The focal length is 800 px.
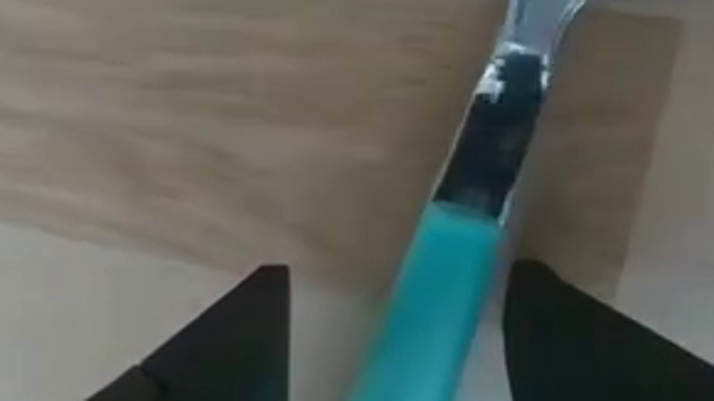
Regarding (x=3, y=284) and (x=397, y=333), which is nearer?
(x=397, y=333)

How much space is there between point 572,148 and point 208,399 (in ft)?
0.166

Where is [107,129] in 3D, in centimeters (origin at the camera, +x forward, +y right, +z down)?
(10.6, -3.4, -1.0)

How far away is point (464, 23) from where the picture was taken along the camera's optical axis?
0.089 meters

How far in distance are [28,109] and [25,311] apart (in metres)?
0.035

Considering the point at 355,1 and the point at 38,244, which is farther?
the point at 38,244

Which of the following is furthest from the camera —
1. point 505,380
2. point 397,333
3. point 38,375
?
point 38,375

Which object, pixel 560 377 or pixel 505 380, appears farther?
pixel 505 380

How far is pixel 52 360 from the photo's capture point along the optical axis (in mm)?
128

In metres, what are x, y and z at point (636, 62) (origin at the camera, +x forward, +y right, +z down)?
(0.087, 0.030, -0.015)

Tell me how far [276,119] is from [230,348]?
0.033m

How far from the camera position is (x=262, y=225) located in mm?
107

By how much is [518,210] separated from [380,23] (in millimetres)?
28

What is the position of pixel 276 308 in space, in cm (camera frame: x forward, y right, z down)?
(9.2, -0.9, 1.2)

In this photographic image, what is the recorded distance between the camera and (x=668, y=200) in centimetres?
9.4

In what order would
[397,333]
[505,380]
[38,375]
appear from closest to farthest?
1. [397,333]
2. [505,380]
3. [38,375]

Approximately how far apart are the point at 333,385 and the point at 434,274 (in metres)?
0.038

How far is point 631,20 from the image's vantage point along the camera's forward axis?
0.280ft

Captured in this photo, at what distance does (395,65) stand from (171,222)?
4.0cm

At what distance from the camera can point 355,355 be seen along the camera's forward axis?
4.47 inches

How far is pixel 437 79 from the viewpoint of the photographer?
9.3cm

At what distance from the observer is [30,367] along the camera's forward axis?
0.130 metres

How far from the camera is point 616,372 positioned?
76mm
